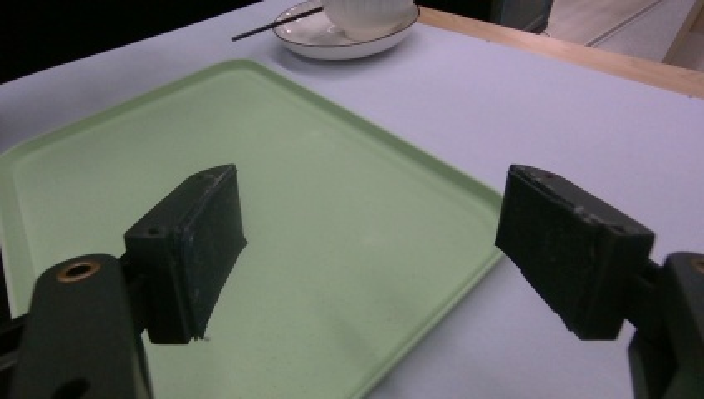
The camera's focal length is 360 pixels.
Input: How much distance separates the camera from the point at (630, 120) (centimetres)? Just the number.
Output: 29.1
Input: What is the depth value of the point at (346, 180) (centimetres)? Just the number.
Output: 27.0
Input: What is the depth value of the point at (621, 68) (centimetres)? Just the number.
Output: 35.7
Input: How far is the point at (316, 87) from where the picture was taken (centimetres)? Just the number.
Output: 38.5
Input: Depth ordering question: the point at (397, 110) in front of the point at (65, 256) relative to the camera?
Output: no
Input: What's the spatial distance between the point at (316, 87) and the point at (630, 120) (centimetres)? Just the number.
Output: 28.6
